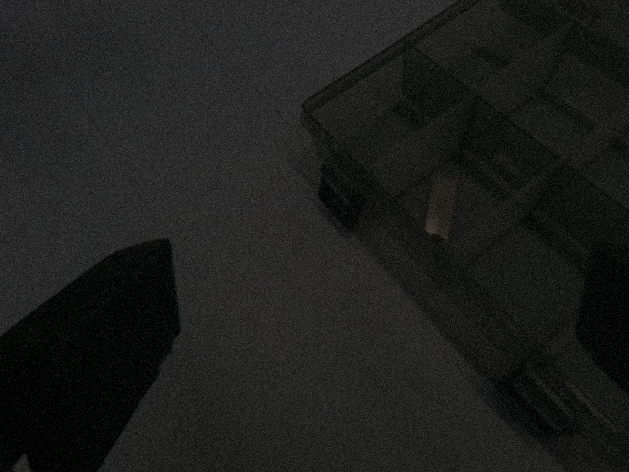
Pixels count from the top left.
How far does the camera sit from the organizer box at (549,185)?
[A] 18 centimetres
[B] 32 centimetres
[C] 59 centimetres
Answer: [A] 18 centimetres
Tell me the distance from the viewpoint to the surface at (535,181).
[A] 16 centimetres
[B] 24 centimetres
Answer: [A] 16 centimetres
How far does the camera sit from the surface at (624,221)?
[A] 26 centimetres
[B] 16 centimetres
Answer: [B] 16 centimetres
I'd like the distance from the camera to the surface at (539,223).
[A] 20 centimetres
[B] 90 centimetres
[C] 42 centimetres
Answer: [A] 20 centimetres
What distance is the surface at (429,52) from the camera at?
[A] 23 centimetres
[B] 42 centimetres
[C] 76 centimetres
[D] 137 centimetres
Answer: [A] 23 centimetres
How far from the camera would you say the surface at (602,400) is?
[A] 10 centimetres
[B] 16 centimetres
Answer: [B] 16 centimetres
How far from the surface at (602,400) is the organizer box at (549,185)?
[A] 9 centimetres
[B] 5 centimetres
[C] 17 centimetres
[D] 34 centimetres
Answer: [A] 9 centimetres
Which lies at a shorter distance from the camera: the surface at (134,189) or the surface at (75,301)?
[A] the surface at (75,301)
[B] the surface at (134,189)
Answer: [A] the surface at (75,301)
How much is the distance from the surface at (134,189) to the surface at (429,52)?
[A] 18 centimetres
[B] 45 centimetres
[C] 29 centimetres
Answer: [A] 18 centimetres
